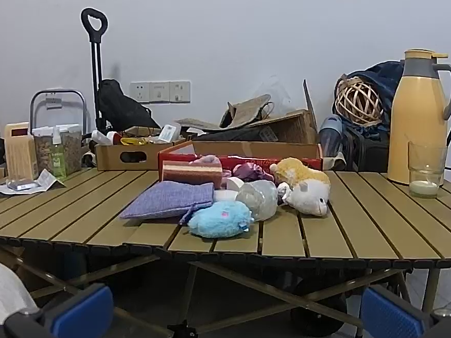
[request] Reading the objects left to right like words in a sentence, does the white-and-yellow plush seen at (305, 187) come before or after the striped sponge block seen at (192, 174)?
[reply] After.
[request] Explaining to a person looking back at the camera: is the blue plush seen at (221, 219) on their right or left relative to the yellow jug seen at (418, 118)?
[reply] Right.
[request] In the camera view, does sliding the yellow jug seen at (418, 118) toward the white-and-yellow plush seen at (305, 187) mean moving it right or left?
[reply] Left.
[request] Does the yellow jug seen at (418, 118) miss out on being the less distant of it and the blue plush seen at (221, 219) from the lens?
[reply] Yes.
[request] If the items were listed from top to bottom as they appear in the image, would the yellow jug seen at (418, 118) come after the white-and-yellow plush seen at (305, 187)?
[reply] No.
